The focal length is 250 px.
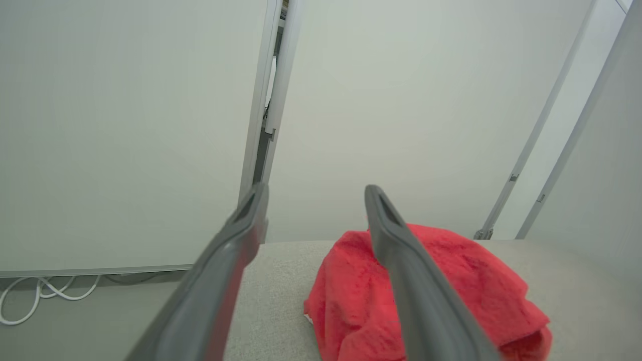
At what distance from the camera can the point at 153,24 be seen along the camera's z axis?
0.464m

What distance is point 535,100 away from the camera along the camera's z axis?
37.33 inches

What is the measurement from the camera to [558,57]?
35.35 inches

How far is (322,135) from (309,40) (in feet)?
0.777

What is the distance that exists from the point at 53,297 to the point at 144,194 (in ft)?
1.206

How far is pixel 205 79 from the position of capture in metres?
0.536

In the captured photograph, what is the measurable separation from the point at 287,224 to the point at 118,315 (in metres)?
0.486

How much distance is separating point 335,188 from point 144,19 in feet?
1.991

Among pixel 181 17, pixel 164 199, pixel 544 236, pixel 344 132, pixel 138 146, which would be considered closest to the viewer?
pixel 181 17

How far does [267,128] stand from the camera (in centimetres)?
63.2

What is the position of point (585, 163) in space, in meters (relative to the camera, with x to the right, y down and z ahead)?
(1.010, -0.055, 0.878)

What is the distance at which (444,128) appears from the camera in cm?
83.6

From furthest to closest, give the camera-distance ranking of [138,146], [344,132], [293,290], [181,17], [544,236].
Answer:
[544,236] → [344,132] → [138,146] → [181,17] → [293,290]

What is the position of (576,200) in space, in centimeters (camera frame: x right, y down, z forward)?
(99.2, 8.7, 89.7)

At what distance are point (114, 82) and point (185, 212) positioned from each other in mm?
329

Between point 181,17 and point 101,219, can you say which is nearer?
point 181,17

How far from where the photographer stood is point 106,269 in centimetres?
61.6

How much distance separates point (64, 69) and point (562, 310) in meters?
0.998

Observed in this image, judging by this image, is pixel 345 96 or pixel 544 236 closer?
pixel 345 96

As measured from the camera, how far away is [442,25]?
0.676 metres

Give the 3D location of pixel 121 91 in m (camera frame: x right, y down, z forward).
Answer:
(-0.403, -0.178, 0.487)

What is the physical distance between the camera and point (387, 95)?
0.710 m

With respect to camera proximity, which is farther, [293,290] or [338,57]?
[338,57]
